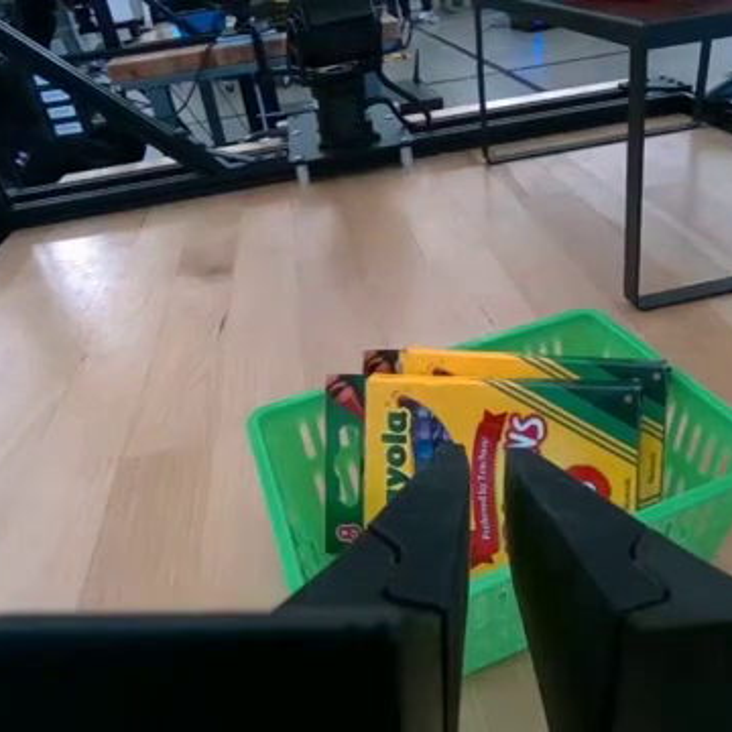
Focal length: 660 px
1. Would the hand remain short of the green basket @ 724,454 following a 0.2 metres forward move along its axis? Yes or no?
no
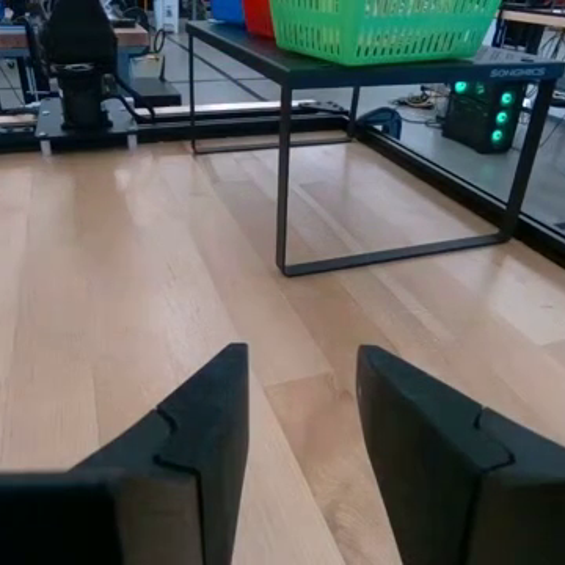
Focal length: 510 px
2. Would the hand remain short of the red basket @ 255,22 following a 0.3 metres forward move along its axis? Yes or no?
yes
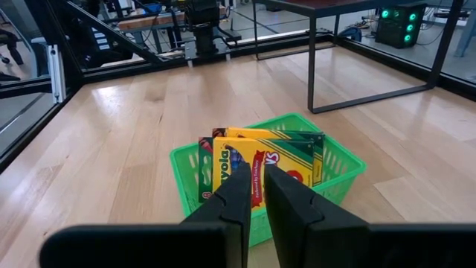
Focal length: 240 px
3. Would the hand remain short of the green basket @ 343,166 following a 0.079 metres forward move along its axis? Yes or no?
yes
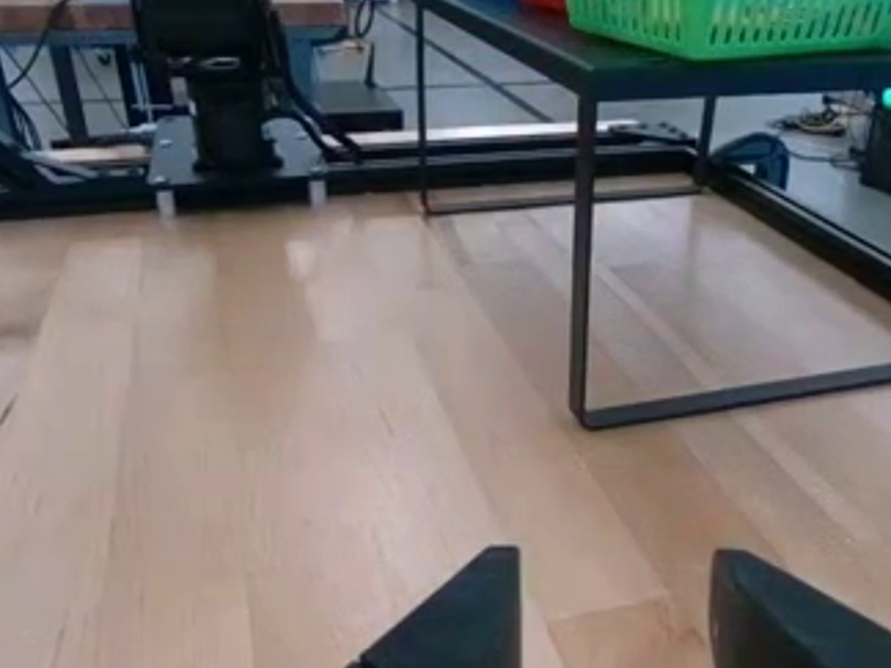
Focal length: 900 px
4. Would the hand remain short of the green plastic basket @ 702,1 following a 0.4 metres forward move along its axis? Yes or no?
no
